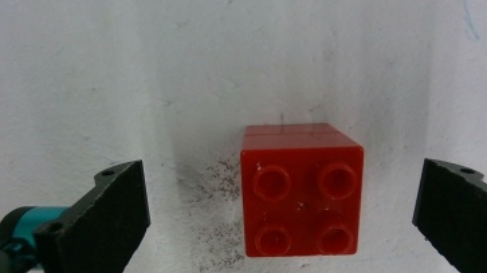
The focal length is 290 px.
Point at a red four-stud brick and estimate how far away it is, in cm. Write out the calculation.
Location: (299, 200)
Edge pixels: (242, 190), (360, 190)
Size in pixels = 360 - 242 = 118 px
Physical size: about 3.0 cm
Depth = focal length * physical size / size in pixels = 290 * 3.0 / 118 = 7.4 cm
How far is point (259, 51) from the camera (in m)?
0.10
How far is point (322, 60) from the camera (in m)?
0.10
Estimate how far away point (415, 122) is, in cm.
10.9
